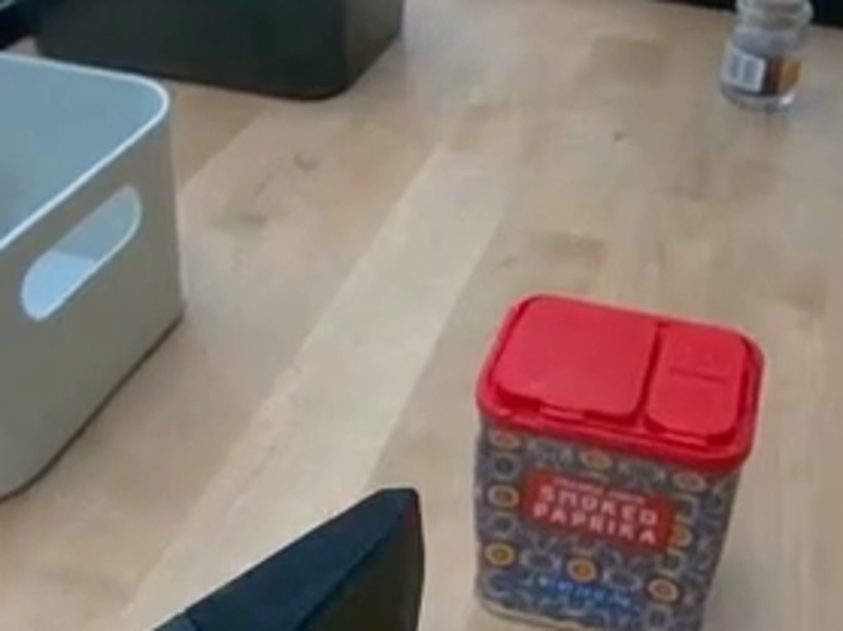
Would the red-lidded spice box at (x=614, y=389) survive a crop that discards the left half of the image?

Yes

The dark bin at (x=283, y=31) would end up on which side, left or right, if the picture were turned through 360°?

Left

